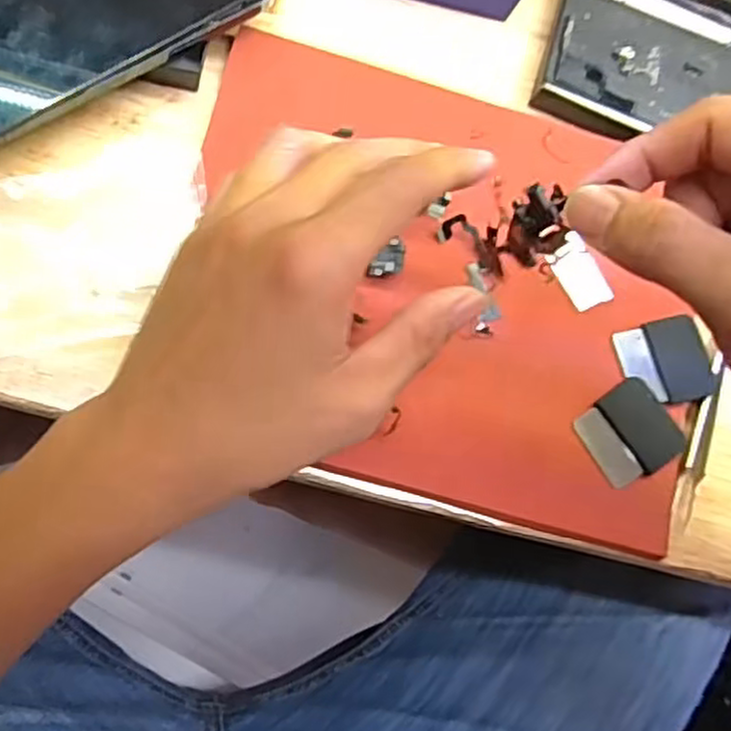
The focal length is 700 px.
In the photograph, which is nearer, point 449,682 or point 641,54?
point 641,54

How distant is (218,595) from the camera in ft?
3.144

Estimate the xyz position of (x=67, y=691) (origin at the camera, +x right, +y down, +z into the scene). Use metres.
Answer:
(-0.185, 0.203, 0.406)

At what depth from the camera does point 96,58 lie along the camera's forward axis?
288 mm

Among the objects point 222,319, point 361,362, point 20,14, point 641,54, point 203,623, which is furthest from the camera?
point 203,623

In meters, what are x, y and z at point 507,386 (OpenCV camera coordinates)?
(0.061, 0.010, 0.337)

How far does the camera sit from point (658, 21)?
0.411 metres

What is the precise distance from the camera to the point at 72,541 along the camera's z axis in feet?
0.650

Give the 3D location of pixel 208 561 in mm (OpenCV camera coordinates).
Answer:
(-223, 275, 952)

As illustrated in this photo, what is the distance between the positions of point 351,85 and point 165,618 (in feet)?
2.651

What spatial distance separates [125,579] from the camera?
0.904 metres

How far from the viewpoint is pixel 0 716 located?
1.223 feet

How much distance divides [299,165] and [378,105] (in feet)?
0.443

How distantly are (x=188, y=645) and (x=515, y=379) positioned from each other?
781 mm

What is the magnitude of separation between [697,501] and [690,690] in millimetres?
211

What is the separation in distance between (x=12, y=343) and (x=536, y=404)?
0.235 meters

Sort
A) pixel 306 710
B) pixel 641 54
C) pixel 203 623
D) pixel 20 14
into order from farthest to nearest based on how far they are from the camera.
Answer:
pixel 203 623 > pixel 306 710 > pixel 641 54 > pixel 20 14

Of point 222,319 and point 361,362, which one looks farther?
point 361,362

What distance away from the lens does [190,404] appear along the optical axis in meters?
0.199

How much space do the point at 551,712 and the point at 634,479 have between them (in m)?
0.204

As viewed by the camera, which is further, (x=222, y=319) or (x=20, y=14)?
(x=20, y=14)

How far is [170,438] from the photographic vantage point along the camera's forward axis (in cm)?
19.9

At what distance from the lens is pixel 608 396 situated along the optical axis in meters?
0.348
